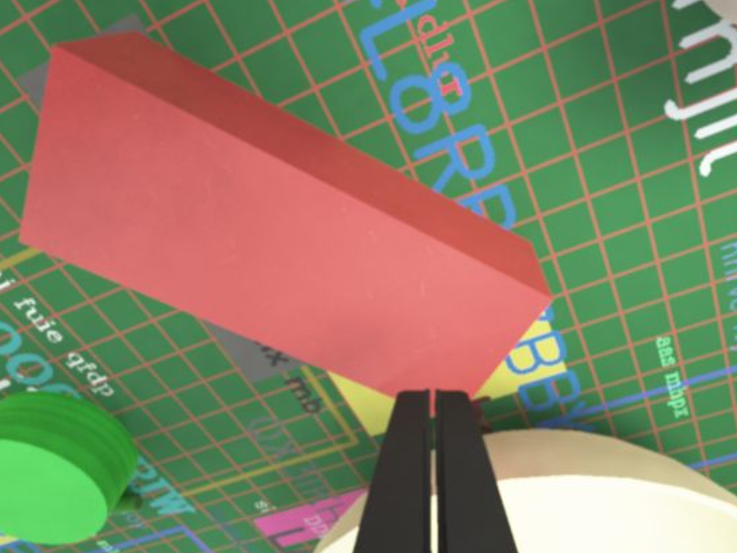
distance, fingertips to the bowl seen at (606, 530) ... 18 centimeters
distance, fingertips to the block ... 6 centimeters
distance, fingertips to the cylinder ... 17 centimeters
